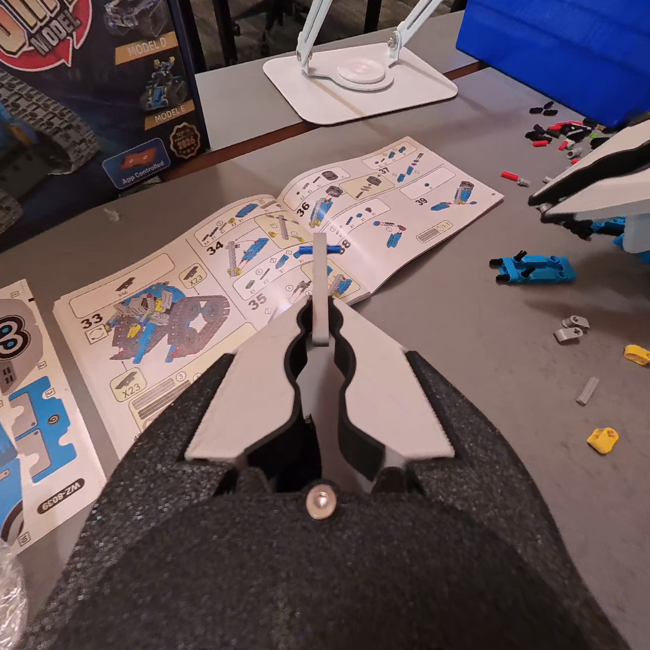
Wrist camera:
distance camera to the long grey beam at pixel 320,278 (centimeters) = 14.2
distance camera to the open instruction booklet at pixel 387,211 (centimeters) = 23.7
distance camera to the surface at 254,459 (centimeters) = 6.4
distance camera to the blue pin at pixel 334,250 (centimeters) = 21.2
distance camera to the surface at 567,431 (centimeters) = 17.0
